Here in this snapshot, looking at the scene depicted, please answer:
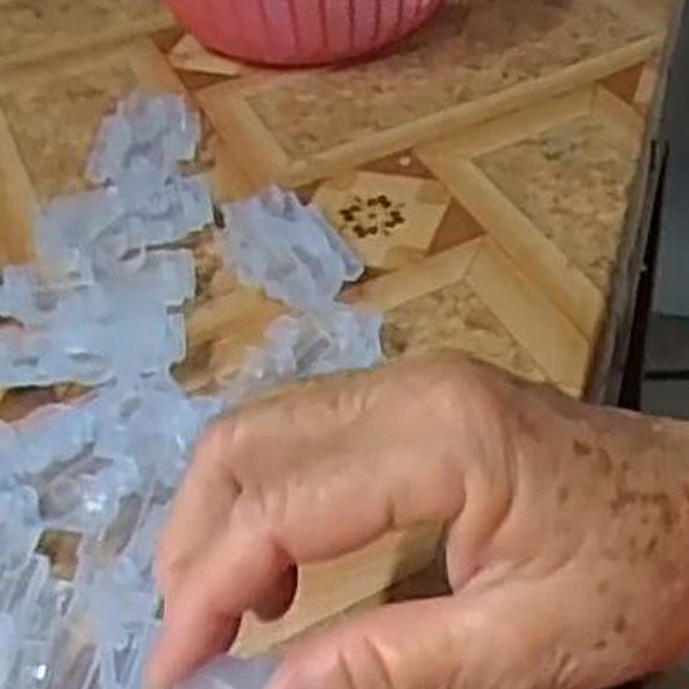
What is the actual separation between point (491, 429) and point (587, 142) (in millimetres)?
320

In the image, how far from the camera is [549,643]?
23.2 cm

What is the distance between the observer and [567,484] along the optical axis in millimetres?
232

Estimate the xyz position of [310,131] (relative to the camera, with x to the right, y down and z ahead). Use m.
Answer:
(-0.016, -0.101, 0.556)

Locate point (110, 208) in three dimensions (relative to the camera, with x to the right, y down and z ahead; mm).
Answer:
(-97, -57, 490)

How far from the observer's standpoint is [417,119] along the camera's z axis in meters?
0.56

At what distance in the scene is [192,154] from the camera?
0.53m

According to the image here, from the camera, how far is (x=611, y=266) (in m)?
0.45

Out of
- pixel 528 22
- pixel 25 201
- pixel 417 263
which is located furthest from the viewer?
pixel 528 22

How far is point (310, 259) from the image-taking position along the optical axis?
0.45 meters

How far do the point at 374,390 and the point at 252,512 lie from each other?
0.121 feet

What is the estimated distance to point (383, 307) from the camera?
17.33 inches

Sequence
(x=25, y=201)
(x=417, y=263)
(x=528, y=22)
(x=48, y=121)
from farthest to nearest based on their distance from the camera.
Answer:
1. (x=528, y=22)
2. (x=48, y=121)
3. (x=25, y=201)
4. (x=417, y=263)

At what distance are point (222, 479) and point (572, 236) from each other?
251mm

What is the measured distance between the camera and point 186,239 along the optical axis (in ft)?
1.58

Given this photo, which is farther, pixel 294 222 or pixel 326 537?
pixel 294 222

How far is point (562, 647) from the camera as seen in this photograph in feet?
0.76

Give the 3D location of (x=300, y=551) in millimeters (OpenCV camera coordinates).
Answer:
(-9, 42, 238)

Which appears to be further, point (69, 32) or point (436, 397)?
point (69, 32)

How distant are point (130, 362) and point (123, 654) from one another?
114mm

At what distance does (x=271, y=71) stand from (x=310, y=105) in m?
0.04

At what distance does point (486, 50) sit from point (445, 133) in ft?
0.30

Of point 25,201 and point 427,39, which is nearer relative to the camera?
point 25,201
